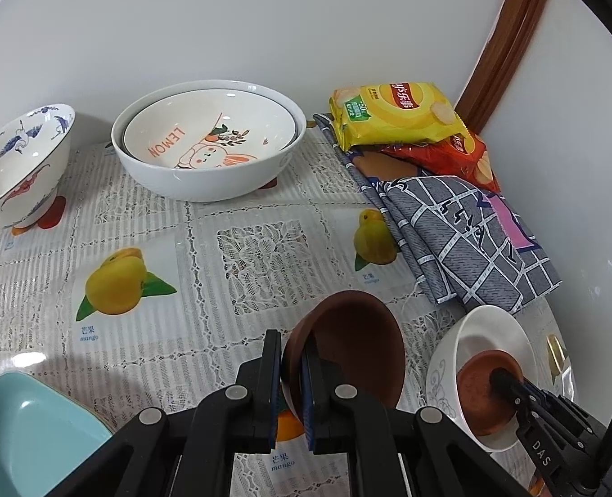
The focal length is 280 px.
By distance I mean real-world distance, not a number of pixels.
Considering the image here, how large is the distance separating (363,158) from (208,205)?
0.211 m

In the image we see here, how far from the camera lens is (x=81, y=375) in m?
0.138

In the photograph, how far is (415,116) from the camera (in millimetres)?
309

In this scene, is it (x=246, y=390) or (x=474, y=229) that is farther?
(x=474, y=229)

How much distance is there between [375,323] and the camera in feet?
0.421

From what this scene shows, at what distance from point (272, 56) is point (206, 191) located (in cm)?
23.7

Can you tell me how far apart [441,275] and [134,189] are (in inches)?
12.73

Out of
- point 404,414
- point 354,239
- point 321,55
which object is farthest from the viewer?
point 321,55

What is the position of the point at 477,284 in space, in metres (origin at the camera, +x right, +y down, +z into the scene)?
(0.154, 0.029, 0.212)

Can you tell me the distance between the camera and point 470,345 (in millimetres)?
213

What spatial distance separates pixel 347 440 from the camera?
60 mm

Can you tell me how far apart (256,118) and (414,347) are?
302 mm

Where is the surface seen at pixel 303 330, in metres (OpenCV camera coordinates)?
(-0.001, 0.031, 0.103)

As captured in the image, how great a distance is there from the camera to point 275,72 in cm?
33.1

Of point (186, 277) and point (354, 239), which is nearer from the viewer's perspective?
point (186, 277)

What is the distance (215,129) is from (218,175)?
0.497 ft

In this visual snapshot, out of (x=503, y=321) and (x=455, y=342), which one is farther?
(x=503, y=321)

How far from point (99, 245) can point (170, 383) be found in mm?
144

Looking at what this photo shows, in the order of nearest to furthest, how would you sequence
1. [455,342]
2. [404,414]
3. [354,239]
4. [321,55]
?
[404,414], [455,342], [354,239], [321,55]

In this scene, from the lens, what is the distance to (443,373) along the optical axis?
162mm

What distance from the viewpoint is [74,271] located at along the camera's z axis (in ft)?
0.589

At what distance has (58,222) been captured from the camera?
7.90 inches

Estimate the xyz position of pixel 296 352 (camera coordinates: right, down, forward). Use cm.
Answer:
(-0.3, 3.9, 9.8)
